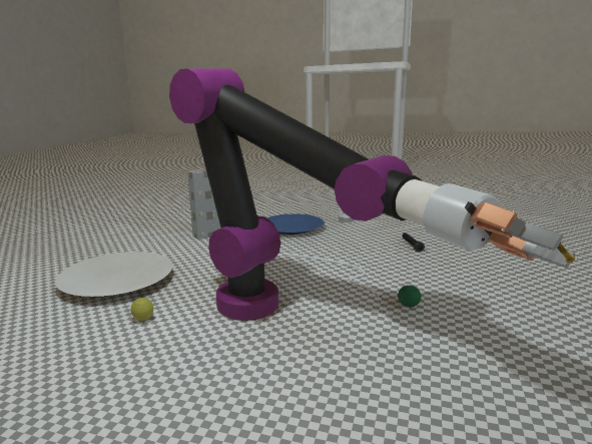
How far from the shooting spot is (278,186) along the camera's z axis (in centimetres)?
180.8

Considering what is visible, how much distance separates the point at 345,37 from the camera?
2.298m

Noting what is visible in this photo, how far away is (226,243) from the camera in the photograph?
0.758 m

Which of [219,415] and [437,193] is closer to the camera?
[219,415]

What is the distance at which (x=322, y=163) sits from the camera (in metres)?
0.708

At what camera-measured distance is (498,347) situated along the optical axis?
2.336 feet

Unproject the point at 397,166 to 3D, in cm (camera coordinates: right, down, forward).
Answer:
(15.4, -8.5, 71.4)

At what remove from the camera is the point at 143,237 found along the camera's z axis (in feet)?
4.026

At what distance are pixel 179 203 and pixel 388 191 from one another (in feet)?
3.476

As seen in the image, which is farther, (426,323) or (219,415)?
(426,323)

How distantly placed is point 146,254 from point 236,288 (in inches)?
13.91

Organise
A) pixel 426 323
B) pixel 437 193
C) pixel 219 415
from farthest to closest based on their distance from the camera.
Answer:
pixel 426 323 > pixel 437 193 > pixel 219 415

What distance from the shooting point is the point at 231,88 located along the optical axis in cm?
74.1

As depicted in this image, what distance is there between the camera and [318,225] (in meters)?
1.271

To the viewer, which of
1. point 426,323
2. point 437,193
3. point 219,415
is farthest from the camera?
point 426,323

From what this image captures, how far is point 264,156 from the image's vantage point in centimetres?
256.7

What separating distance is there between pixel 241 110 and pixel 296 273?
0.397 m

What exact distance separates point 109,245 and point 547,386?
3.267 ft

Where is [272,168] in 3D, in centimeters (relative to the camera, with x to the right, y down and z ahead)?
(-11.3, -25.7, 219.6)

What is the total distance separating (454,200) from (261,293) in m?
0.376

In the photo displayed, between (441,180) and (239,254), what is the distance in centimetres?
131.3

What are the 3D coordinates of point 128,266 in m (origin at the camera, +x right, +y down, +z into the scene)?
(-0.384, 0.101, 1.013)
